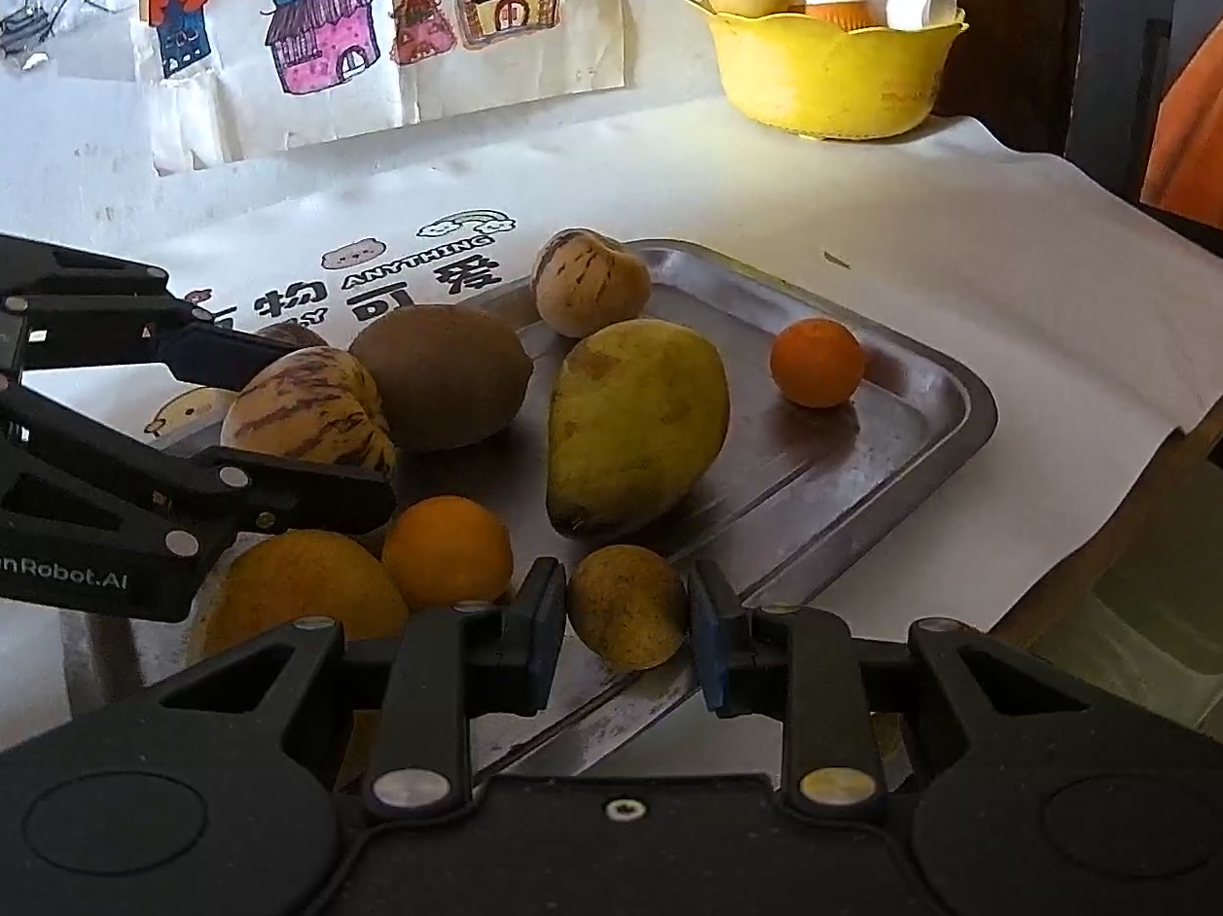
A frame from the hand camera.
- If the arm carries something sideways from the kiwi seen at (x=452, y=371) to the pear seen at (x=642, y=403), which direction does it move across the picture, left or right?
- Right
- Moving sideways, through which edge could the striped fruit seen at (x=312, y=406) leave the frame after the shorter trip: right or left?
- Left
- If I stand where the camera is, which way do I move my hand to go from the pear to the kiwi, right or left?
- Left
